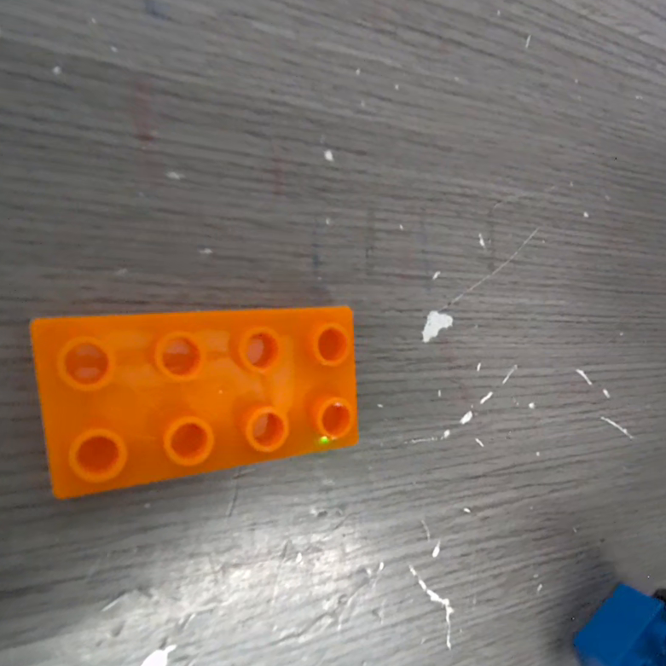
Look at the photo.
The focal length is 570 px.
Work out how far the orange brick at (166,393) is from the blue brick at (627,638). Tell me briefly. roughly 172 mm
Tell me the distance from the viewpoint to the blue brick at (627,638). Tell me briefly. 203 mm or so.
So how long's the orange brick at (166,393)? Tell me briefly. Looks like 62 mm.
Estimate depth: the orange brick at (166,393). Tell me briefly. It's 114 mm away.
